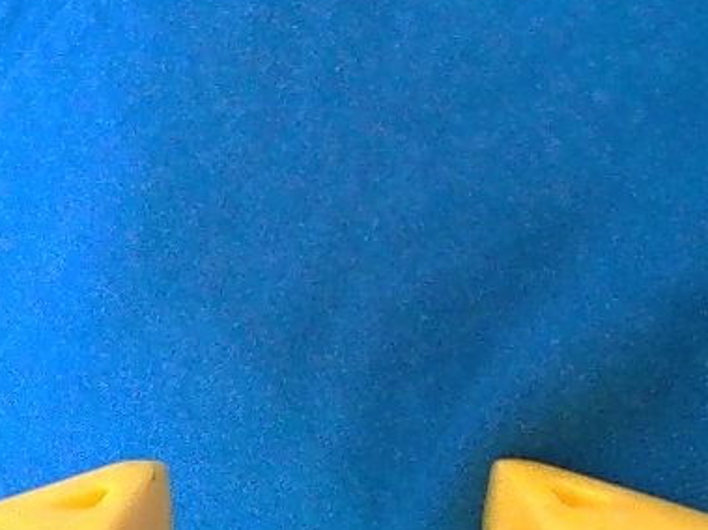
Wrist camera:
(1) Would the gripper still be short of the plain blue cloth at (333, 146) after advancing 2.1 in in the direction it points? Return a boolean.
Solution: False
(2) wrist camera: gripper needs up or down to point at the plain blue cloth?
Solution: Up.
